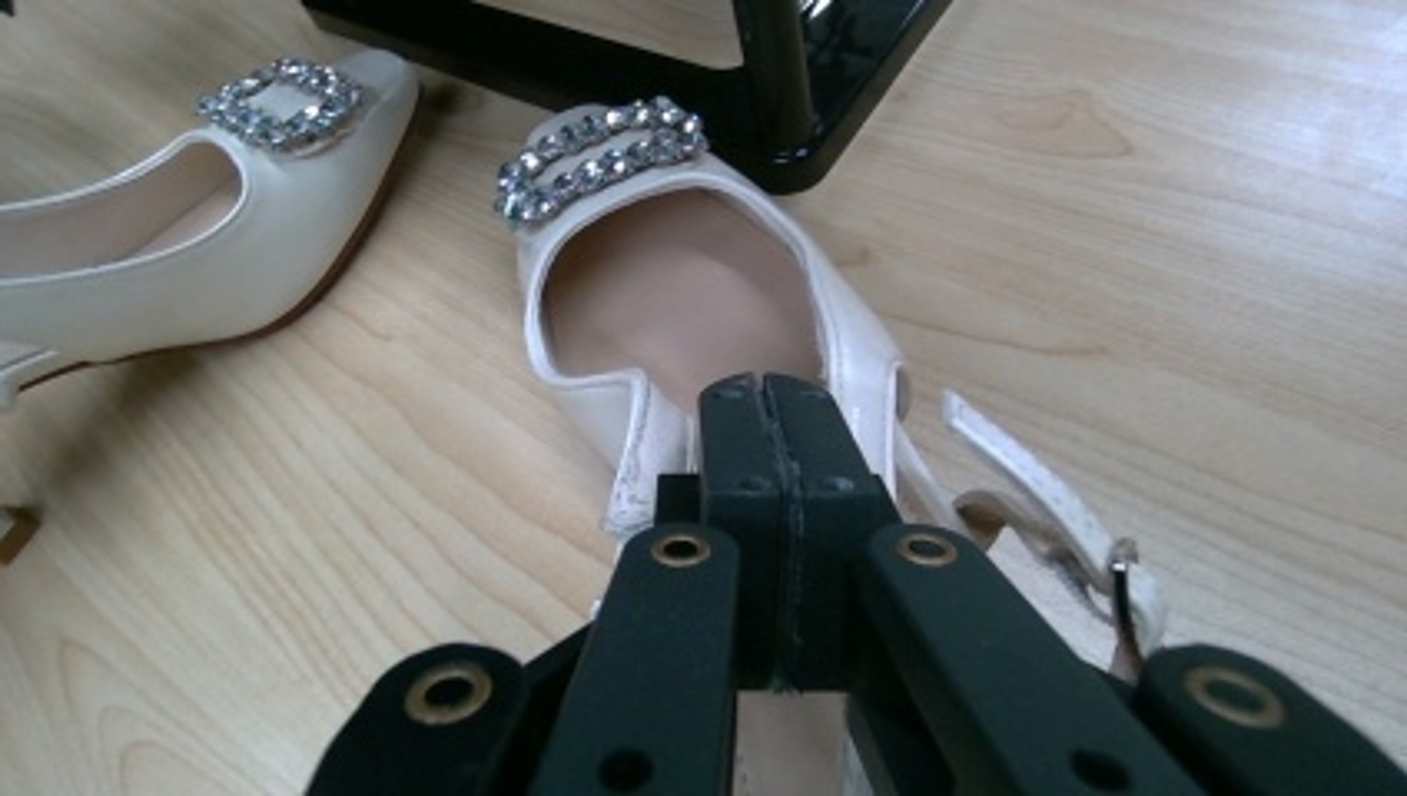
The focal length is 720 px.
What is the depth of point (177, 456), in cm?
23.5
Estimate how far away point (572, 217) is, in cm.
15.5
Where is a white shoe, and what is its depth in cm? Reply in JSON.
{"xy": [184, 257], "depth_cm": 20.9}
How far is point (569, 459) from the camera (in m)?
0.198
